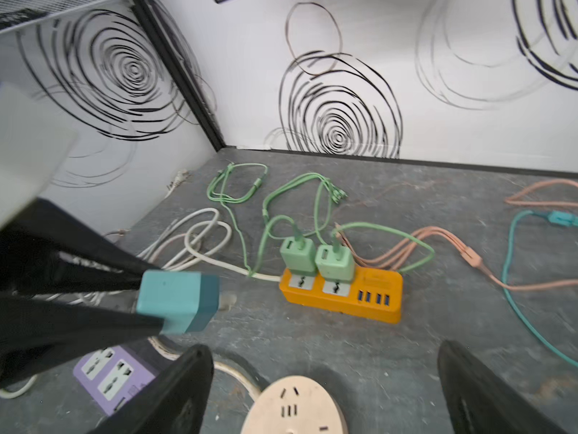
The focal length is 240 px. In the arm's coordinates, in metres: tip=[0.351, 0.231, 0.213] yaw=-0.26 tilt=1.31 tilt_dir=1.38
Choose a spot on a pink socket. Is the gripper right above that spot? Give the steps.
Pink socket: pixel (294, 407)
Going straight down, the gripper lands: below the picture
Offset right in the picture ≈ -0.072 m
Offset up in the picture ≈ 0.020 m
Picture right, in the arm's axes = (cos(yaw), sin(yaw)) = (cos(-0.26), sin(-0.26)) = (0.966, -0.257)
Picture up, in the arm's axes = (-sin(yaw), cos(yaw)) = (0.257, 0.966)
Move = offset right * picture right + offset up * picture up = -0.072 * (0.966, -0.257) + 0.020 * (0.257, 0.966) = (-0.064, 0.038) m
New position = tip + move = (0.351, 0.231) + (-0.064, 0.038) = (0.287, 0.269) m
Length of the move = sqrt((-0.064)^2 + 0.038^2) = 0.074 m
Lined up (within 0.02 m)? 0.074 >= 0.02, so no
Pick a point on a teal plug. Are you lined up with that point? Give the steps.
Teal plug: pixel (177, 301)
Going straight down, the gripper lands: below the picture
Offset right in the picture ≈ -0.093 m
Offset up in the picture ≈ 0.042 m
Picture right, in the arm's axes = (cos(yaw), sin(yaw)) = (cos(-0.26), sin(-0.26)) = (0.966, -0.257)
Picture up, in the arm's axes = (-sin(yaw), cos(yaw)) = (0.257, 0.966)
Move = offset right * picture right + offset up * picture up = -0.093 * (0.966, -0.257) + 0.042 * (0.257, 0.966) = (-0.079, 0.064) m
New position = tip + move = (0.351, 0.231) + (-0.079, 0.064) = (0.272, 0.295) m
Length of the move = sqrt((-0.079)^2 + 0.064^2) = 0.102 m
Lined up (within 0.02 m)? 0.102 >= 0.02, so no
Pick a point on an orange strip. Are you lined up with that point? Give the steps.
Orange strip: pixel (341, 297)
Going straight down, the gripper lands: below the picture
Offset right in the picture ≈ -0.017 m
Offset up in the picture ≈ 0.120 m
Picture right, in the arm's axes = (cos(yaw), sin(yaw)) = (cos(-0.26), sin(-0.26)) = (0.966, -0.257)
Picture up, in the arm's axes = (-sin(yaw), cos(yaw)) = (0.257, 0.966)
Move = offset right * picture right + offset up * picture up = -0.017 * (0.966, -0.257) + 0.120 * (0.257, 0.966) = (0.014, 0.120) m
New position = tip + move = (0.351, 0.231) + (0.014, 0.120) = (0.365, 0.351) m
Length of the move = sqrt(0.014^2 + 0.120^2) = 0.121 m
Lined up (within 0.02 m)? 0.121 >= 0.02, so no
